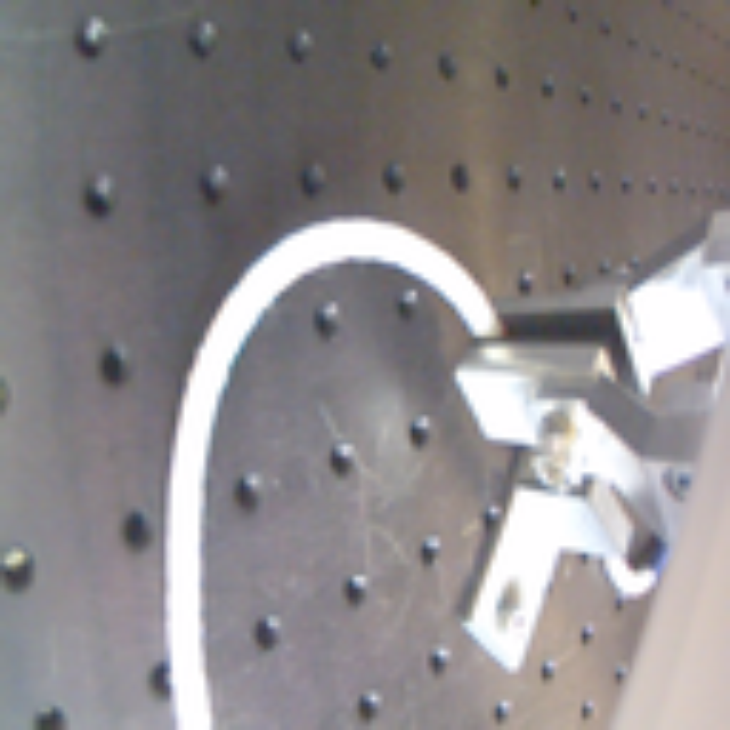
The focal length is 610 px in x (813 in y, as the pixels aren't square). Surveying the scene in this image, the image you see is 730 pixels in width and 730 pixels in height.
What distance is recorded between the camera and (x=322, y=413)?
0.441 ft

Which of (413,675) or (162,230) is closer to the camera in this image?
(162,230)

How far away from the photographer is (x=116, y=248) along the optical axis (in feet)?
0.352

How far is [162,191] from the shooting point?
11.3 centimetres

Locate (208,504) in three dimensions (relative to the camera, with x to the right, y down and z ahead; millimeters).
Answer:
(-31, 20, 118)

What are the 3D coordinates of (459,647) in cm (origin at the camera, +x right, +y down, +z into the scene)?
(2.7, 5.8, 16.1)

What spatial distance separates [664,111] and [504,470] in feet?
0.539

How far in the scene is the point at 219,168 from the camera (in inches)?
4.73

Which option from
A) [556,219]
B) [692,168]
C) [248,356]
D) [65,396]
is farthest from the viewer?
[692,168]

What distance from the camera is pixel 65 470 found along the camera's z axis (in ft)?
0.333

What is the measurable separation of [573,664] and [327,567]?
0.364ft

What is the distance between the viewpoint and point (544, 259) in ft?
0.604

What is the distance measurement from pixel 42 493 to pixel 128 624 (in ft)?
0.083

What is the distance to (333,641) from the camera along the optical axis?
13.6 centimetres

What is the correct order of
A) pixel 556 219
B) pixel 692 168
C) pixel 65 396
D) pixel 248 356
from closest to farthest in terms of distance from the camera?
pixel 65 396 < pixel 248 356 < pixel 556 219 < pixel 692 168

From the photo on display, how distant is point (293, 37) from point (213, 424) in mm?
68

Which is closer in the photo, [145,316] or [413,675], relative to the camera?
[145,316]

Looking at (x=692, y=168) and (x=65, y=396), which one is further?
(x=692, y=168)

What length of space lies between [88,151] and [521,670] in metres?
0.162

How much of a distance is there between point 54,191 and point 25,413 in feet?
0.101

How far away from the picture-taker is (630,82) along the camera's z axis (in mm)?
225

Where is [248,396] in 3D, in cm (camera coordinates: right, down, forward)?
(-2.3, 0.4, 12.4)

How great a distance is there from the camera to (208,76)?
0.388 ft
